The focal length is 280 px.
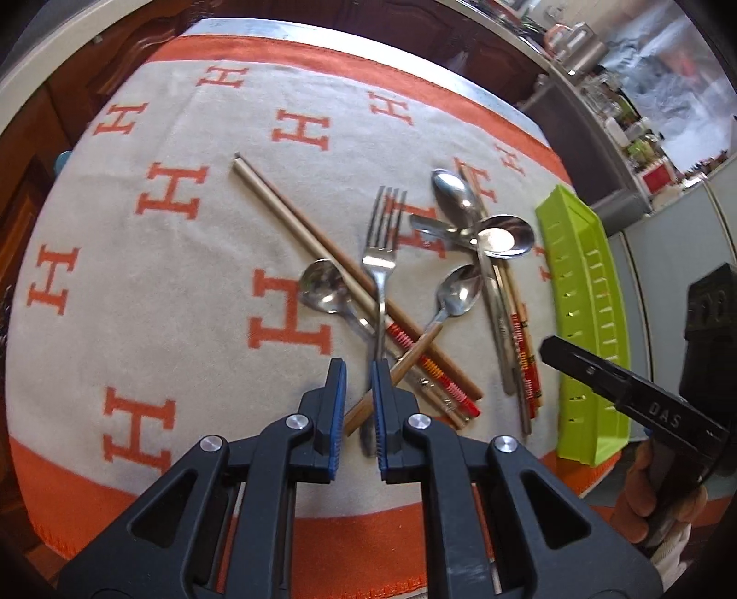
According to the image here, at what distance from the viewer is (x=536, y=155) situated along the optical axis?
355 millimetres

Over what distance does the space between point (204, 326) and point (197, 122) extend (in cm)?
16.3

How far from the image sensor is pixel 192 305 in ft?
0.442

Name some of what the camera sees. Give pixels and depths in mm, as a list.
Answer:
- orange-and-cream cloth (138,285): 125 mm

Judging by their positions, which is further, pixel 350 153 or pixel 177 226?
pixel 350 153

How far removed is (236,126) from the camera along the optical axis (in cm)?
18.0

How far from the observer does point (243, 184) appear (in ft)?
0.549

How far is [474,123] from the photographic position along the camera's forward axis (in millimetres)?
306

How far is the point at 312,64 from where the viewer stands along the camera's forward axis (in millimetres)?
239

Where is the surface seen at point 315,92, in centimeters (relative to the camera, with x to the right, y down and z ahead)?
(-4.3, -18.8, 22.2)

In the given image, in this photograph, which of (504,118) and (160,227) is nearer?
(160,227)

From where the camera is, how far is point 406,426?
0.077 m

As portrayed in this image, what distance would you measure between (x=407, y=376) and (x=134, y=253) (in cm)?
18.3

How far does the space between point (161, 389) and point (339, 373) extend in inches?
3.82

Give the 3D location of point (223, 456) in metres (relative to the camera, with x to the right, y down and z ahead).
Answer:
(-0.038, 0.046, 0.061)

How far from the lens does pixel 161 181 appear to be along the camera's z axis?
0.146 m

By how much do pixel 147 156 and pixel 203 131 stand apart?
4.8 centimetres

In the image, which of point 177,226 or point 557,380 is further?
point 557,380
